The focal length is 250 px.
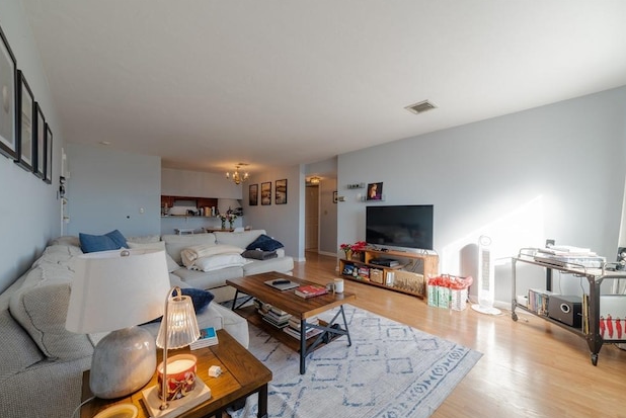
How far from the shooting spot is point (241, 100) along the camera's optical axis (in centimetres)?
263

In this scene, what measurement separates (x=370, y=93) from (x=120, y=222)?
5017 mm

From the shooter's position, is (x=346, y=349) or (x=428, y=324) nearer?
(x=346, y=349)

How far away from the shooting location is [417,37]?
169cm

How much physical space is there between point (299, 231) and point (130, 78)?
436 cm

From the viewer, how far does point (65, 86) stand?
91.4 inches

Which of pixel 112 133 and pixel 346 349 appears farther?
pixel 112 133

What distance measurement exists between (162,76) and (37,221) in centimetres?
150

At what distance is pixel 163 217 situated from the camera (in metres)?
6.48

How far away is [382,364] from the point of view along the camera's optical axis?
192cm

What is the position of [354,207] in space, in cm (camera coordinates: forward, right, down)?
(480, 78, -1)

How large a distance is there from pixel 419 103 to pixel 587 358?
2659mm

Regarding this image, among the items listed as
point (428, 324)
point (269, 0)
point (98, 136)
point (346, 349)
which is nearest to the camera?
point (269, 0)

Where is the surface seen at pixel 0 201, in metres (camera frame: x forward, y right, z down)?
(1.07, -1.36, -0.03)

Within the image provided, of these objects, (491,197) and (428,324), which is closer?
(428,324)

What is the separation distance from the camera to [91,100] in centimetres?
262

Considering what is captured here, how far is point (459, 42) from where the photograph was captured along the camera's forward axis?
173cm

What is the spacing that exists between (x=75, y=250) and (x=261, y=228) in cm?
501

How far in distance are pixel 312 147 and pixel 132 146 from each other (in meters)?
3.15

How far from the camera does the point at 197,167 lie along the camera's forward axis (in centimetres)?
629

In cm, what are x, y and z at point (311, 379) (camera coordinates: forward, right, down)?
(174, -1, 119)

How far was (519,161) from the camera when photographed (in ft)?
9.90

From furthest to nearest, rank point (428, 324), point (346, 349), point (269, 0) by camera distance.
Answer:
point (428, 324)
point (346, 349)
point (269, 0)
